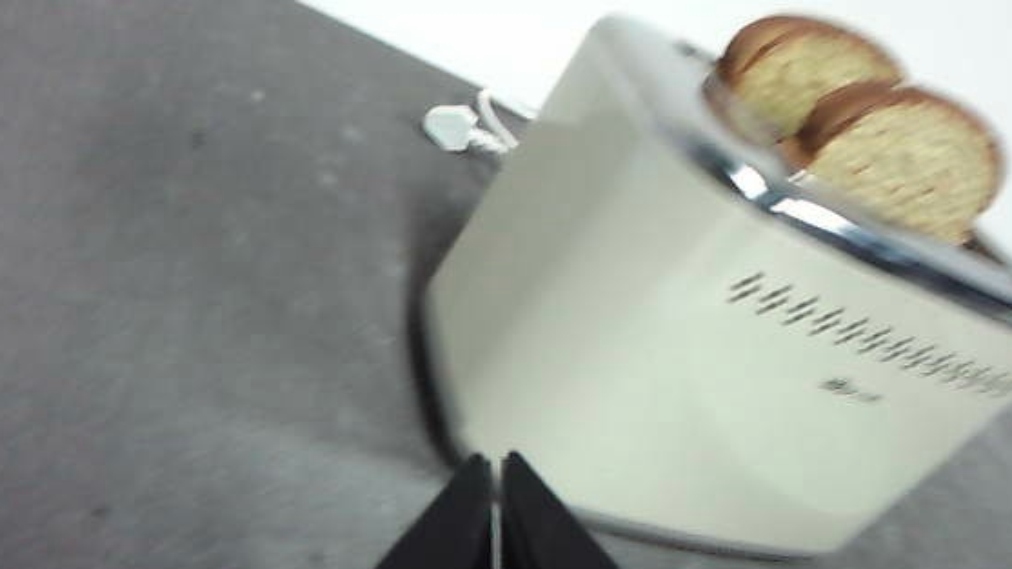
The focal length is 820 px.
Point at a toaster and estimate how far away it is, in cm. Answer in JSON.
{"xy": [727, 359], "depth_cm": 31.0}
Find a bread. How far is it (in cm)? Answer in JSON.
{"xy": [909, 153], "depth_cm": 33.2}
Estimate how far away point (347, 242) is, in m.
0.466
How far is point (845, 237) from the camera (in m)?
0.286
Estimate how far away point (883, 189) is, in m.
0.338
